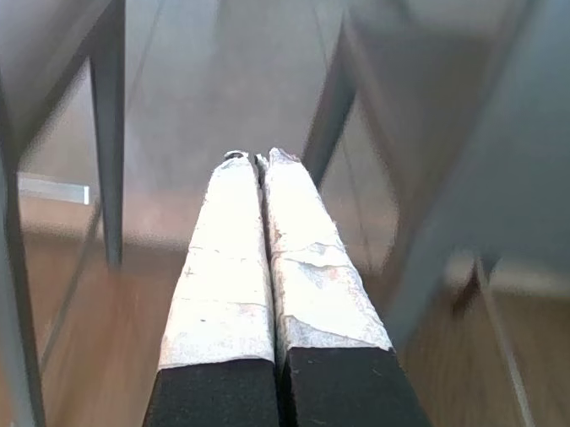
depth order pixel <285, 6> vs pixel <562, 127> - farther - pixel <285, 6>
range pixel <562, 127> to pixel <187, 196> - 0.97 m
nearer the camera, pixel <97, 425> or pixel <187, 196> - pixel <97, 425>
pixel <550, 396> depth value - 1.09 m
pixel <170, 33> z distance from camera - 1.86 m
true distance pixel <309, 103> to pixel <170, 33> - 0.57 m
depth of pixel <309, 103> - 1.70 m
3D distance between pixel <550, 396> and pixel <285, 6> - 1.69 m
